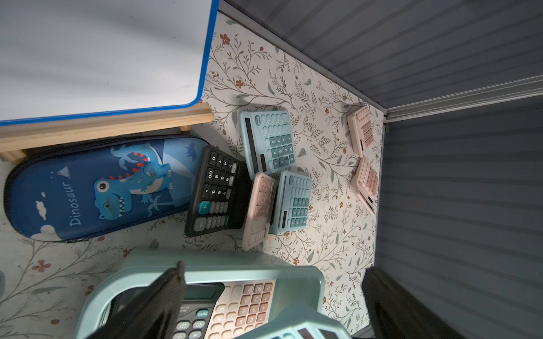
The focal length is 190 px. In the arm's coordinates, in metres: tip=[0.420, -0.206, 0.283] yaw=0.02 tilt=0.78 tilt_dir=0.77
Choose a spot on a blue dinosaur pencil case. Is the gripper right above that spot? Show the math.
Blue dinosaur pencil case: pixel (83, 191)
Going straight down, the gripper lands at: (188, 216)
Offset right in the image ≈ -0.105 m
Offset up in the image ≈ 0.032 m
Image right, in the arm's axes = (cos(yaw), sin(yaw)) = (cos(0.02), sin(0.02)) = (1.000, 0.020)
Image up, in the arm's axes = (-sin(yaw), cos(yaw)) = (-0.020, 1.000)
Move = offset right · image right + offset up · image up = -0.105 · (1.000, 0.020) + 0.032 · (-0.020, 1.000) = (-0.106, 0.030) m
Target = tip + move = (0.420, -0.206) + (-0.106, 0.030) = (0.314, -0.176) m
Distance to move = √((-0.106)² + 0.030²) = 0.110 m
Lined up (within 0.02 m)? 0.110 ≥ 0.02, so no
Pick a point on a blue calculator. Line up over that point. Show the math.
Blue calculator: pixel (266, 127)
Going straight down, the gripper lands at: (188, 216)
Offset right in the image ≈ 0.157 m
Offset up in the image ≈ 0.137 m
Image right, in the arm's axes = (cos(yaw), sin(yaw)) = (cos(0.02), sin(0.02)) = (1.000, 0.020)
Image up, in the arm's axes = (-sin(yaw), cos(yaw)) = (-0.020, 1.000)
Move = offset right · image right + offset up · image up = 0.157 · (1.000, 0.020) + 0.137 · (-0.020, 1.000) = (0.154, 0.140) m
Target = tip + move = (0.420, -0.206) + (0.154, 0.140) = (0.574, -0.066) m
Distance to move = √(0.154² + 0.140²) = 0.208 m
Lined up before moving (within 0.02 m)? 0.208 ≥ 0.02, so no
